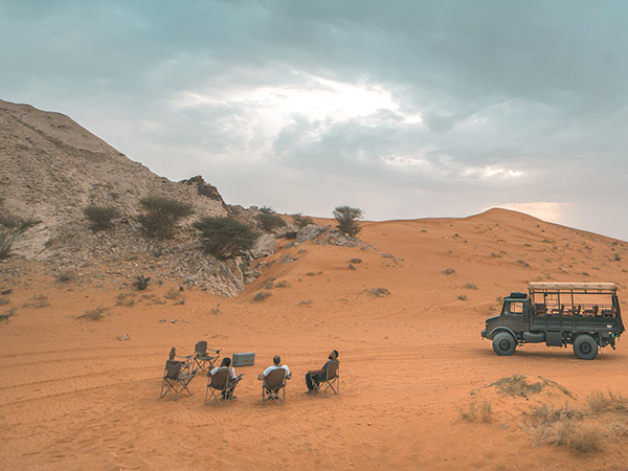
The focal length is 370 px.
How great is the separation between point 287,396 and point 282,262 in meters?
24.1

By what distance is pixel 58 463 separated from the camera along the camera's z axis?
5791 mm

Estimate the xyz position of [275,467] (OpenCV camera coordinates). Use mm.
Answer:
(-603, 3625, 5766)

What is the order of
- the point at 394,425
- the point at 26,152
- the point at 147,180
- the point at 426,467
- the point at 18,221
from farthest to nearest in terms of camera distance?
1. the point at 147,180
2. the point at 26,152
3. the point at 18,221
4. the point at 394,425
5. the point at 426,467

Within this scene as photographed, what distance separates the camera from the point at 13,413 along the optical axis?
7.84 meters

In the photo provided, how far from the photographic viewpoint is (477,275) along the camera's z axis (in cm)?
3254

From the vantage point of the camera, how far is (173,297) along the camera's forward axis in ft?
74.3

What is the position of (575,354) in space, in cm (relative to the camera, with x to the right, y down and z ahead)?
(931, 425, 1347)

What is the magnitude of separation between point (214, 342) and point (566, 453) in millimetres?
13140

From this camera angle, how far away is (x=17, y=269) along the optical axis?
23313 mm

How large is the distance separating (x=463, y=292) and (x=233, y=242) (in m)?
17.2

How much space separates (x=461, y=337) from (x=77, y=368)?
1543 cm

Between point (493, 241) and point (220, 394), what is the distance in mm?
48157

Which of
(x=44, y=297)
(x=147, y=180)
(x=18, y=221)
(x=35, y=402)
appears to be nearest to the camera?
(x=35, y=402)

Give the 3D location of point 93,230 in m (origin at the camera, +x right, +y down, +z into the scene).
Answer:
(-17.24, -0.36, 28.46)

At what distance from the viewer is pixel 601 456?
15.8ft

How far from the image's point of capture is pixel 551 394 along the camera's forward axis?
7.31 m

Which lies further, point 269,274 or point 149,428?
point 269,274

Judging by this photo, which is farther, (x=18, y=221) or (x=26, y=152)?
(x=26, y=152)

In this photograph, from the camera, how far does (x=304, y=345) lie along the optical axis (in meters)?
15.0

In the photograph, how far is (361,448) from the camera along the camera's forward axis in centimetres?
629

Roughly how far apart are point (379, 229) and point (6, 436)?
50.9m

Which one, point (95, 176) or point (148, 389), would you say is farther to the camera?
point (95, 176)
